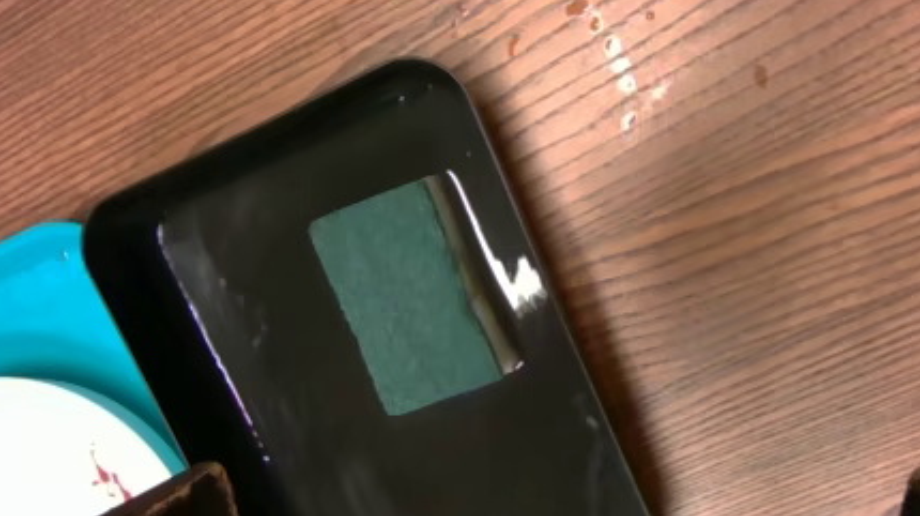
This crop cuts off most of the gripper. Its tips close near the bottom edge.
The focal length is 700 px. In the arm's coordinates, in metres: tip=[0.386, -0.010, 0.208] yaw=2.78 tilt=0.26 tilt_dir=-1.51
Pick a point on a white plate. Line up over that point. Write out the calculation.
White plate: at (16, 459)
Where the gripper would land: (618, 236)
Error right in the picture ≈ -0.316 m
Error up in the picture ≈ -0.128 m
Picture right, in the arm's axes = (cos(yaw), sin(yaw)) = (cos(2.78), sin(2.78)) = (-0.935, 0.354)
Picture up, in the arm's axes = (-sin(yaw), cos(yaw)) = (-0.354, -0.935)
Move = error right × picture right + error up × picture up = -0.316 × (-0.935, 0.354) + (-0.128) × (-0.354, -0.935) = (0.341, 0.008) m
Goal = tip + move = (0.386, -0.010) + (0.341, 0.008) = (0.727, -0.002) m
Length of the move = √(0.341² + 0.008²) = 0.341 m
Already lined up (within 0.02 m)? 0.341 ≥ 0.02, so no
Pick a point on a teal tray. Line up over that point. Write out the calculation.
Teal tray: at (1, 315)
Where the gripper would land: (618, 236)
Error right in the picture ≈ -0.315 m
Error up in the picture ≈ -0.051 m
Picture right, in the arm's axes = (cos(yaw), sin(yaw)) = (cos(2.78), sin(2.78)) = (-0.935, 0.354)
Picture up, in the arm's axes = (-sin(yaw), cos(yaw)) = (-0.354, -0.935)
Move = error right × picture right + error up × picture up = -0.315 × (-0.935, 0.354) + (-0.051) × (-0.354, -0.935) = (0.313, -0.064) m
Goal = tip + move = (0.386, -0.010) + (0.313, -0.064) = (0.699, -0.074) m
Length of the move = √(0.313² + (-0.064)²) = 0.319 m
Already lined up (within 0.02 m)? 0.319 ≥ 0.02, so no
